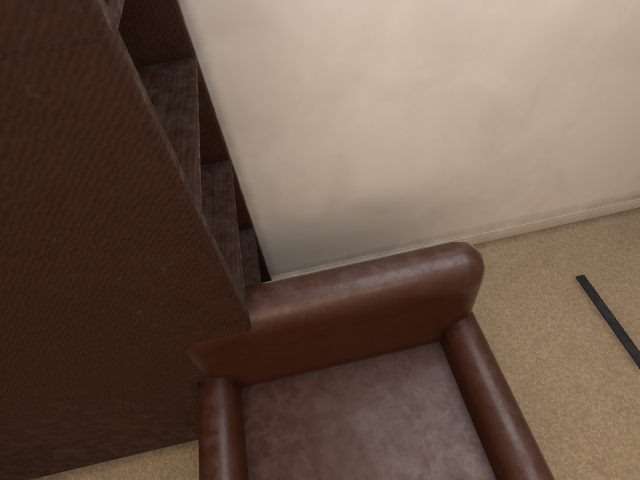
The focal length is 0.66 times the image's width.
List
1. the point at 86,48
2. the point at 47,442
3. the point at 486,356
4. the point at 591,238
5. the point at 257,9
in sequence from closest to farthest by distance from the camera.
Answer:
the point at 86,48
the point at 257,9
the point at 486,356
the point at 47,442
the point at 591,238

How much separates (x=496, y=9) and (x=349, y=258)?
137.6cm

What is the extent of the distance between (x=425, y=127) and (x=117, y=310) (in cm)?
136.8

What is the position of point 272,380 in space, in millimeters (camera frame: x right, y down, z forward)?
(-176, 520, 1584)

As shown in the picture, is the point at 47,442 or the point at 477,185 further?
the point at 477,185

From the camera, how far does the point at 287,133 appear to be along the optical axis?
169.5 centimetres

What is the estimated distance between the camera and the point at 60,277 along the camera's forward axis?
95.0 cm

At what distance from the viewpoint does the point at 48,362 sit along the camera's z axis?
47.48 inches

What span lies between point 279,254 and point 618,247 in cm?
189.3

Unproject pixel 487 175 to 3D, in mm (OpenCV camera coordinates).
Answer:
(828, -319, 2118)

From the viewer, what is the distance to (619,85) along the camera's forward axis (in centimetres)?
184.5

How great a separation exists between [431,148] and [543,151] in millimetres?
603

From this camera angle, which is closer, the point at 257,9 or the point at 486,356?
the point at 257,9

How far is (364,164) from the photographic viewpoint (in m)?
1.901

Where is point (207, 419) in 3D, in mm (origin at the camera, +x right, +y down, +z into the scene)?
(-366, 584, 1393)

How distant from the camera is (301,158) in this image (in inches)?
71.06

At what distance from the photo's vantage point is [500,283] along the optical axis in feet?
7.650

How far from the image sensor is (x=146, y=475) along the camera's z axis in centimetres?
190.3

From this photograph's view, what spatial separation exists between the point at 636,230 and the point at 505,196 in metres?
0.873

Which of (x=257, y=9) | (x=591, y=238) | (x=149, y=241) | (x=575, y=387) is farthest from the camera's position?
(x=591, y=238)

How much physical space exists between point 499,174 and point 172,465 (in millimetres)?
2059

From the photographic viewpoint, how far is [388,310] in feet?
4.424

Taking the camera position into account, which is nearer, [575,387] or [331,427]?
[331,427]
